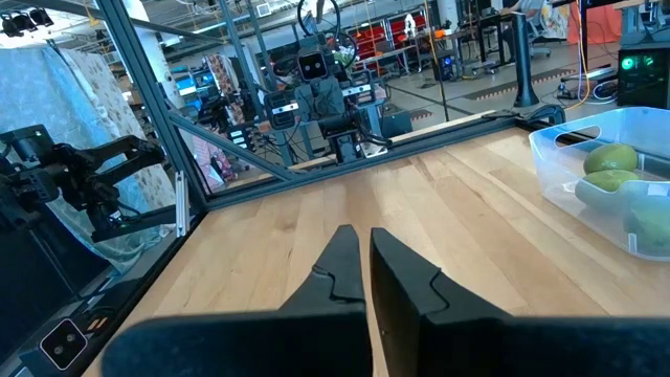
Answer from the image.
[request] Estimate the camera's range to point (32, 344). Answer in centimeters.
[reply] About 35.9 centimeters from the camera.
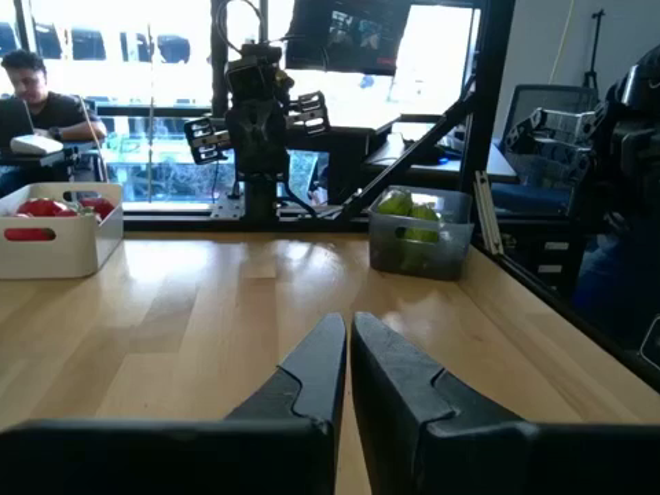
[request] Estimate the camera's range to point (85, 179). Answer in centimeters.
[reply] About 260.4 centimeters from the camera.
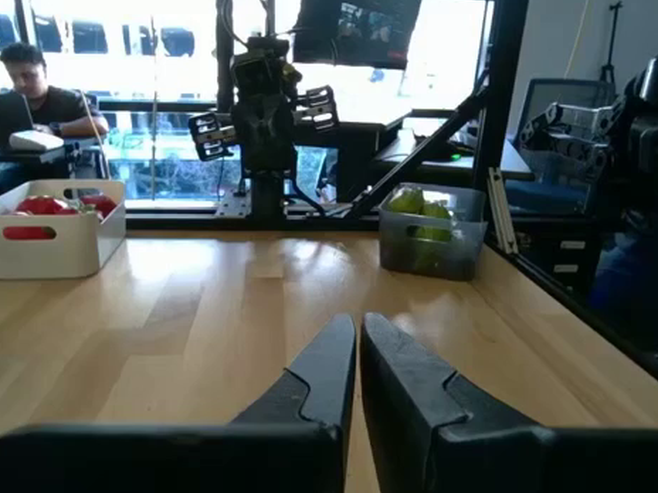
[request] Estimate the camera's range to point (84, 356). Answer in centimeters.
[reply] About 40.8 centimeters from the camera.
